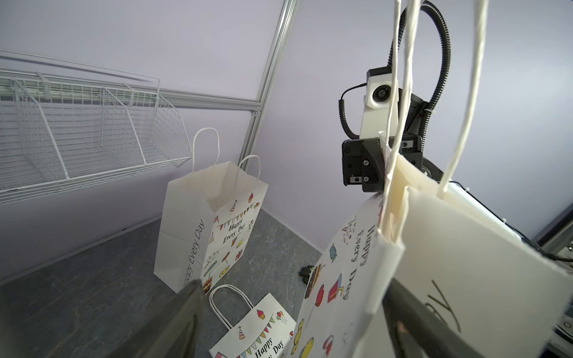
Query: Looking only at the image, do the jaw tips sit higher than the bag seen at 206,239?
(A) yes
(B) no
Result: B
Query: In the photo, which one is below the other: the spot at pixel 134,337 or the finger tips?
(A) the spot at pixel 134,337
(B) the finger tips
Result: A
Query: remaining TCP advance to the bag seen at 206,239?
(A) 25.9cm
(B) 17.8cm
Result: A
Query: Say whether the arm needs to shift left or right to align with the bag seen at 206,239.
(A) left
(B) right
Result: A
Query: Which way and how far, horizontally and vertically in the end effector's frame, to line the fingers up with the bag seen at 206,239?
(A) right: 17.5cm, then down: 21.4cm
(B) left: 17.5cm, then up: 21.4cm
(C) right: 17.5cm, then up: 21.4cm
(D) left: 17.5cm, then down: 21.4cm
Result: D
